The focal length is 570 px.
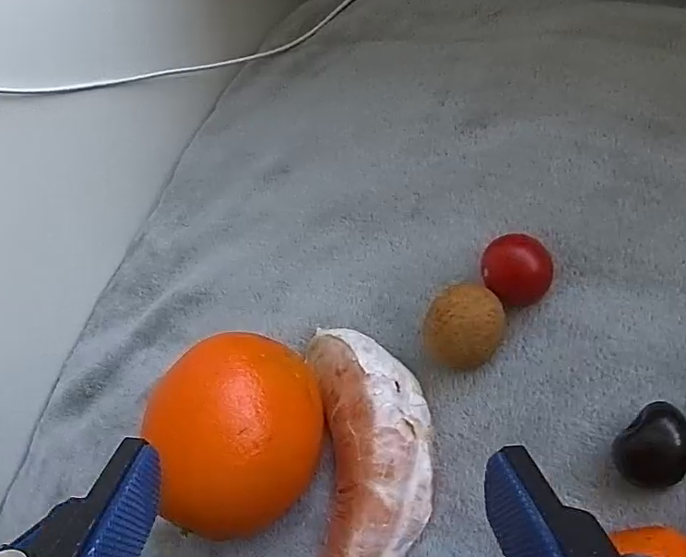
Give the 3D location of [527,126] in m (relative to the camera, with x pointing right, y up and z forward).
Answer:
(0.078, 0.064, 0.224)

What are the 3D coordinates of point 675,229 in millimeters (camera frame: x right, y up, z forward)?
(116, 18, 174)

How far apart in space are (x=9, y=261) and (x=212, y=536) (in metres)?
0.21

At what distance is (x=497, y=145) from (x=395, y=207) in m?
0.05

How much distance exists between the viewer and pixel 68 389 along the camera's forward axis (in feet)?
0.99

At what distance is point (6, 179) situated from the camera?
0.27 m

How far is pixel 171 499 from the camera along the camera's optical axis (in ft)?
0.57

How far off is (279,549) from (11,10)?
0.977ft

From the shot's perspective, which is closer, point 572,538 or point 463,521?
point 572,538

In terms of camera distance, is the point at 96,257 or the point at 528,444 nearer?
the point at 528,444

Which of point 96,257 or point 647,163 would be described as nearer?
point 647,163

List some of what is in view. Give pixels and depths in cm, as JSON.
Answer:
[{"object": "peeled citrus segment", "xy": [375, 475], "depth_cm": 16.9}, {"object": "grey towel", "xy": [498, 137], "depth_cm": 23.0}, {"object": "large orange", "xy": [233, 435], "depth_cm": 17.4}]

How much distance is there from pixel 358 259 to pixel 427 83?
9.7 centimetres

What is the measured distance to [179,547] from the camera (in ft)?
0.70

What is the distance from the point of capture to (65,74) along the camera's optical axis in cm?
28.2

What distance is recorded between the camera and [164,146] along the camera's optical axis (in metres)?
0.34

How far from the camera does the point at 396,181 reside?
0.25 m

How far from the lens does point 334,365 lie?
20.6cm
